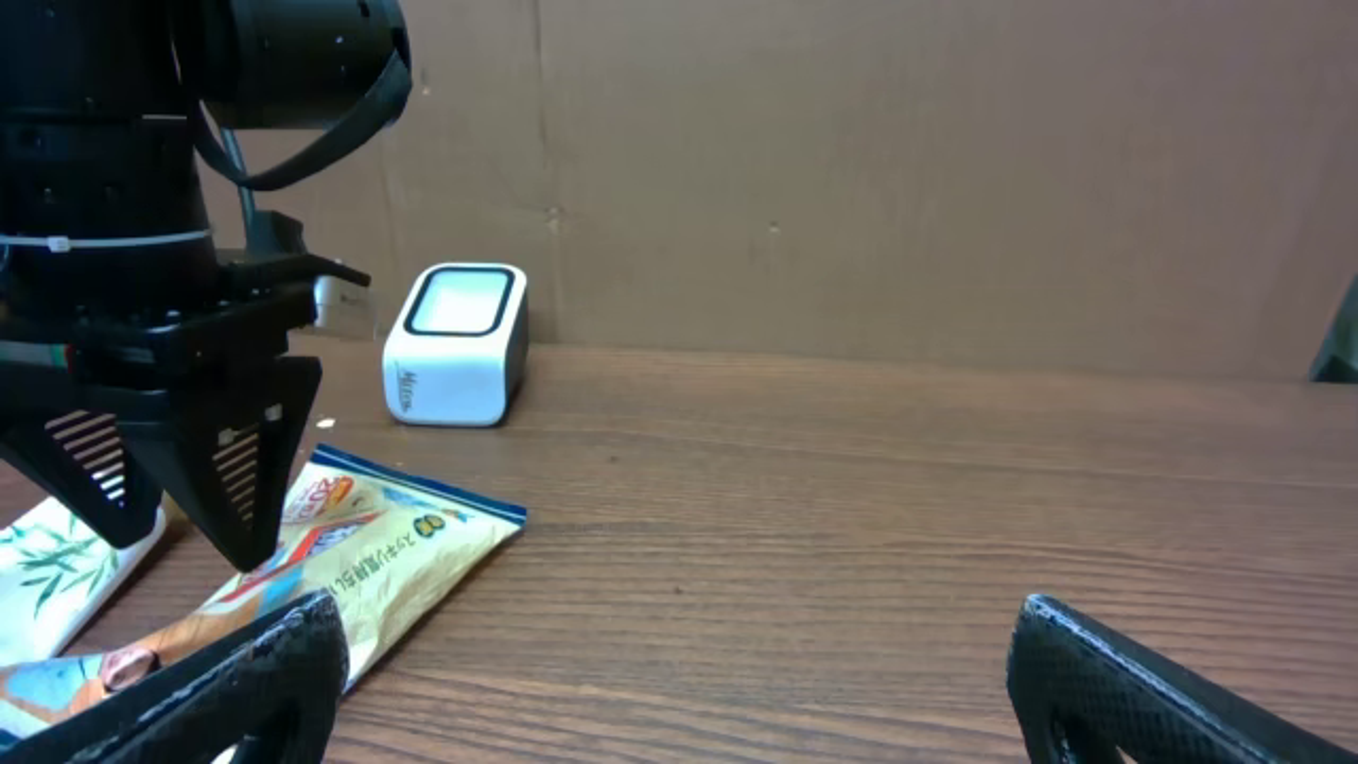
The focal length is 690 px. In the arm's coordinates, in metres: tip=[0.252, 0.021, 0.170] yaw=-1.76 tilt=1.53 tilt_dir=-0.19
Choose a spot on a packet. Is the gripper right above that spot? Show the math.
Packet: pixel (385, 533)
Going straight down, the gripper lands: below the image
Gap right in the image ~ -0.140 m
Gap up in the image ~ 0.194 m
Image right, in the arm's axes = (cos(yaw), sin(yaw)) = (cos(-1.76), sin(-1.76)) = (-0.188, -0.982)
Image up, in the arm's axes = (-sin(yaw), cos(yaw)) = (0.982, -0.188)
Move = gap right * image right + gap up * image up = -0.140 * (-0.188, -0.982) + 0.194 * (0.982, -0.188) = (0.217, 0.101) m
Target = tip + move = (0.252, 0.021) + (0.217, 0.101) = (0.469, 0.122) m
Distance to move = sqrt(0.217**2 + 0.101**2) = 0.239 m
Lined up (within 0.02 m)? 0.239 >= 0.02, so no
